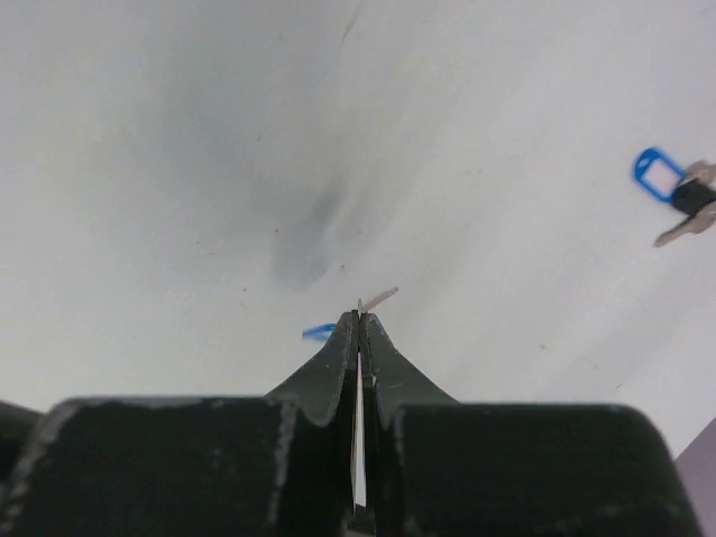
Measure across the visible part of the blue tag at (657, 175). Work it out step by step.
Physical size: about 2.3 cm
Edge pixels: (646, 188), (671, 160)
Size in pixels = sqrt((671 - 646)^2 + (188 - 160)^2) = 38 px
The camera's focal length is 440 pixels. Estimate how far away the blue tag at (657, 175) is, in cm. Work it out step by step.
Depth = focal length * physical size / size in pixels = 440 * 2.3 / 38 = 26.6 cm
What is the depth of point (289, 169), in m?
0.199
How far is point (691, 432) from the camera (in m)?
0.429
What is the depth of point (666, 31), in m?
0.238
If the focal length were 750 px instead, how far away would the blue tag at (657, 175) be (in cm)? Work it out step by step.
Depth = focal length * physical size / size in pixels = 750 * 2.3 / 38 = 45.4 cm
